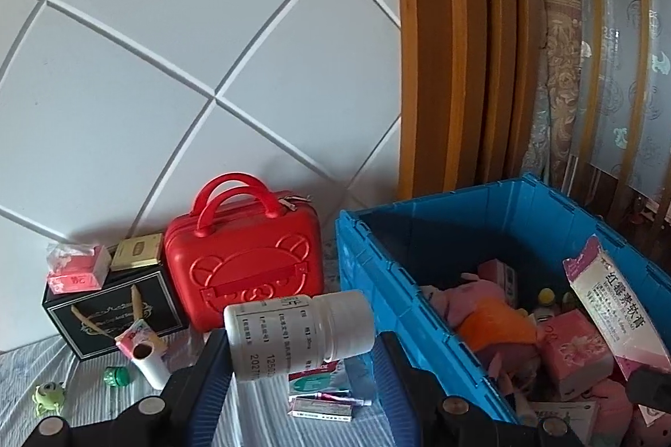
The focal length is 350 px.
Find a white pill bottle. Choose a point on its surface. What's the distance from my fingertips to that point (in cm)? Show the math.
Where the fingertips would meet: at (299, 340), depth ≈ 13.1 cm
White pill bottle: at (298, 334), depth ≈ 11.2 cm
Forward = object depth - fingertip depth = 11.2 - 13.1 = -1.9 cm
Right of the fingertips ≈ 0.0 cm
Down from the fingertips ≈ -0.7 cm
Straight-line distance = √(forward² + right² + down²) = √((-1.9)² + 0.0² + (-0.7)²) = 2.0 cm
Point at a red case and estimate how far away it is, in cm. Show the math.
Position in the image: (244, 262)
Edge pixels: (168, 269), (318, 218)
Apparent size = √((318 - 168)² + (269 - 218)²) = 158 px
True size ≈ 29.4 cm
Depth = focal length × true size / apparent size = 350 × 29.4 / 158 = 65.1 cm
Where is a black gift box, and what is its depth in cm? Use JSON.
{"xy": [112, 314], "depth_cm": 64.0}
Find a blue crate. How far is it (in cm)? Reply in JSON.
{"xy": [444, 211], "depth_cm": 54.5}
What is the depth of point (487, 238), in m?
0.609
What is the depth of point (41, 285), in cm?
66.5
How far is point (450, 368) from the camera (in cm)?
28.6
